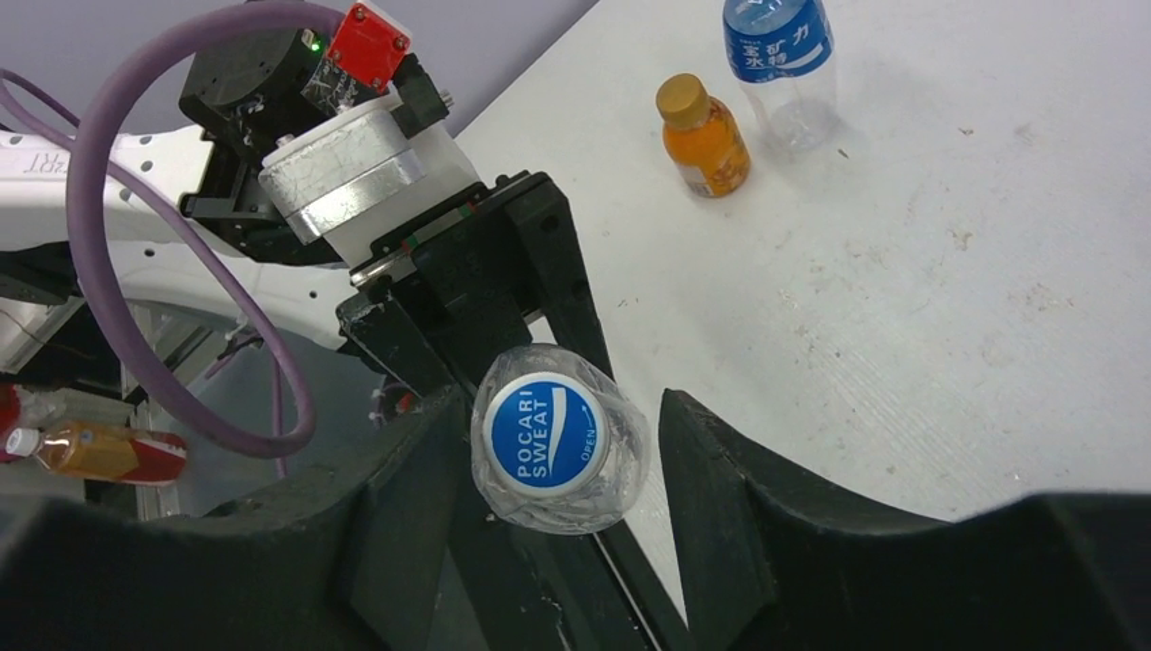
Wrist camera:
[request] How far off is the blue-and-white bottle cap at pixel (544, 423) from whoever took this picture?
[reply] The depth is 13.6 centimetres.
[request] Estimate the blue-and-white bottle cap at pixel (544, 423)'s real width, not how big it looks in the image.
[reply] Looks like 2.8 centimetres.
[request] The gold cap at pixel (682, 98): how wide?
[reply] Just about 3.9 centimetres.
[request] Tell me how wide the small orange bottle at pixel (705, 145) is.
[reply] About 6.1 centimetres across.
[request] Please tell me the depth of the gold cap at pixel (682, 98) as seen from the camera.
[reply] I'd estimate 47.5 centimetres.
